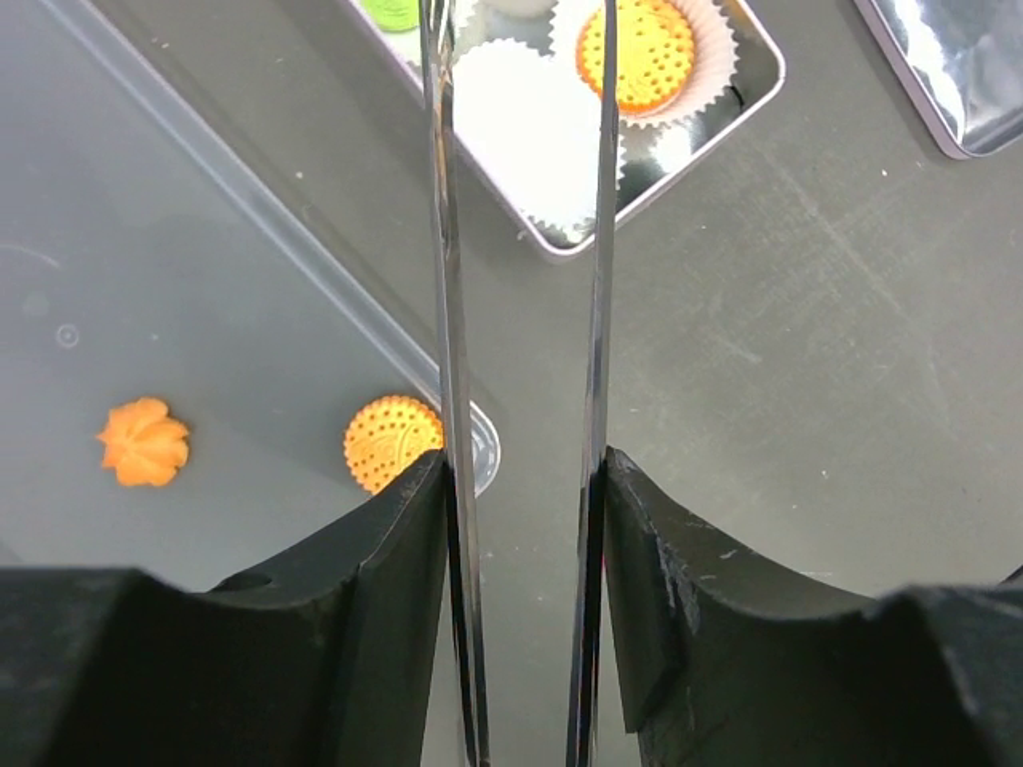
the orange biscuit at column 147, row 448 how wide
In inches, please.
1.5 in.
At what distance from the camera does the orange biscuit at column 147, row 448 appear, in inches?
11.4 in.
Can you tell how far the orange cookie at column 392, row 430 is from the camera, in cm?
28.9 cm.
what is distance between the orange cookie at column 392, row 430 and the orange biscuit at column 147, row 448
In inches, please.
4.5 in.
